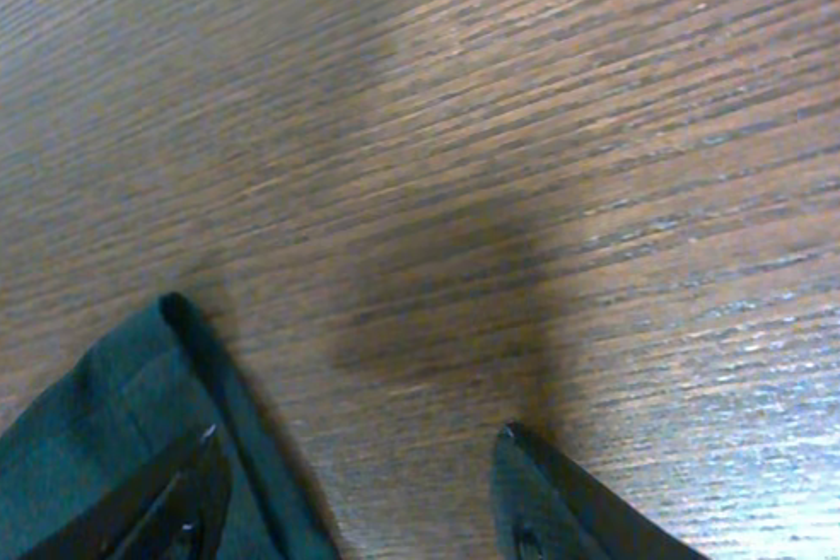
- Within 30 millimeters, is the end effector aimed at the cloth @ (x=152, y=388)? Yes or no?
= No.
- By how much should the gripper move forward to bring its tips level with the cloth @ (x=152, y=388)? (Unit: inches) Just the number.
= 1.1
